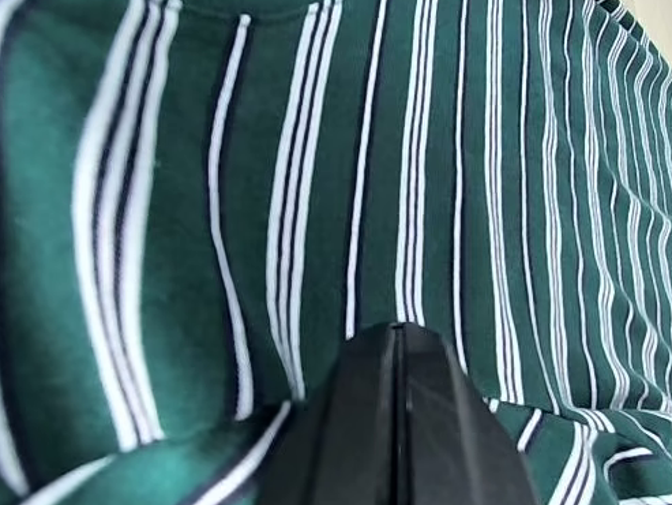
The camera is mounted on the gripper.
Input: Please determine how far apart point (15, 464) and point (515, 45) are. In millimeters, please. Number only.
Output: 254
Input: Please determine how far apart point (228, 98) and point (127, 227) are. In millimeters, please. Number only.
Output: 45
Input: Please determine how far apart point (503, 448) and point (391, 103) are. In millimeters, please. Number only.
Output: 124
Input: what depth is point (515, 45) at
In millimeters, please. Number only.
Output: 222
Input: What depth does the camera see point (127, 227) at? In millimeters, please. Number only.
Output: 92
